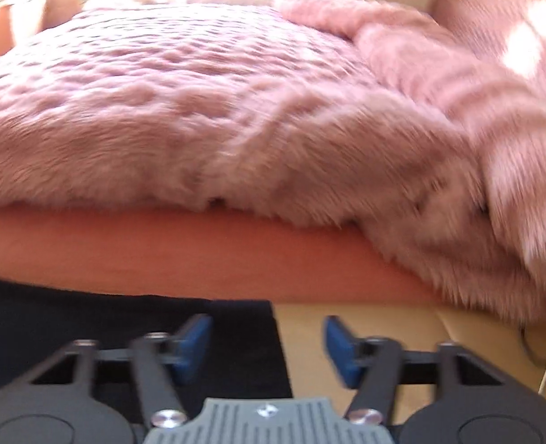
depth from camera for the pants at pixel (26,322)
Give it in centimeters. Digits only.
19.2
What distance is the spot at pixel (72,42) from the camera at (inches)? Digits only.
29.7
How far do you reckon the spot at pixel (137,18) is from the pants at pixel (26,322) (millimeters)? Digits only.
1346
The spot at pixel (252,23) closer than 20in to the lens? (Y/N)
N
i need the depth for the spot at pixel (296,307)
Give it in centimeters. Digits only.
24.6
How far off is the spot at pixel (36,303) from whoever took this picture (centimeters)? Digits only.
20.6
